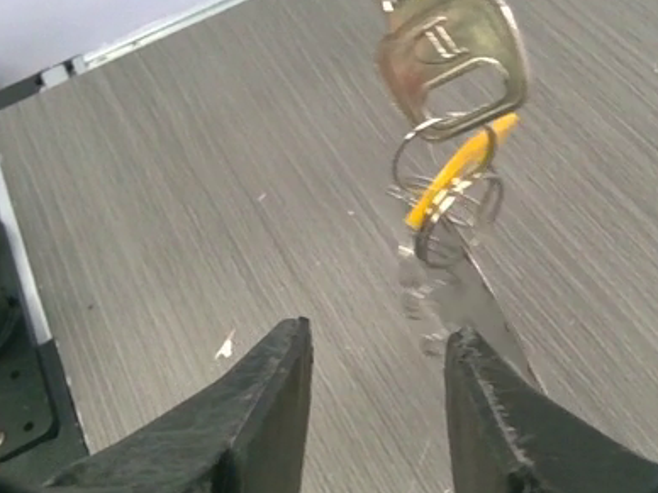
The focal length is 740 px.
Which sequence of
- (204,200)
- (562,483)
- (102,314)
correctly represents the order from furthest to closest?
(204,200) → (102,314) → (562,483)

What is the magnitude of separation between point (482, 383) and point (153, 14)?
0.721 meters

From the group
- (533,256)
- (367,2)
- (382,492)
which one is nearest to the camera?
(382,492)

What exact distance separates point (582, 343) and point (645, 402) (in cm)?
4.9

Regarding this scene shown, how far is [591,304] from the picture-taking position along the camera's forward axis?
1.450 ft

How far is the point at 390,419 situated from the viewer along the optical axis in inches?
16.81

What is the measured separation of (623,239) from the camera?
0.462m

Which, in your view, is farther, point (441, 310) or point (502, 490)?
point (441, 310)

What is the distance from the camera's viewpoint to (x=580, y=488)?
6.6cm

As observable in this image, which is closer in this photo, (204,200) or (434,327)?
(434,327)

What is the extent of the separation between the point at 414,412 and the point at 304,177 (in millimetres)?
201

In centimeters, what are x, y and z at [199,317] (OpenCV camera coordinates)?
(-8.4, 4.7, 49.2)

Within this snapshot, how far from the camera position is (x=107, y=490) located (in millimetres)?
70

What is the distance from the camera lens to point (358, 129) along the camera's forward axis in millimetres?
560

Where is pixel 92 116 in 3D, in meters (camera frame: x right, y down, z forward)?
(-0.194, -0.108, 0.627)

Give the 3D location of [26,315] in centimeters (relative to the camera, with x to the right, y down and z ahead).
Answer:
(-20.3, 4.8, 51.4)

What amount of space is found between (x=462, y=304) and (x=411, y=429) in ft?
0.282

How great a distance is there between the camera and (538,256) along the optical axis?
0.468 meters

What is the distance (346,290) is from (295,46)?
24.9 centimetres

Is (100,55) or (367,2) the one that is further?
(100,55)

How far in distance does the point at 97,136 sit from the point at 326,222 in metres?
0.220

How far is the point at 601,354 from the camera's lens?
422mm

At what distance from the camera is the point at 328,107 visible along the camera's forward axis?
1.904ft
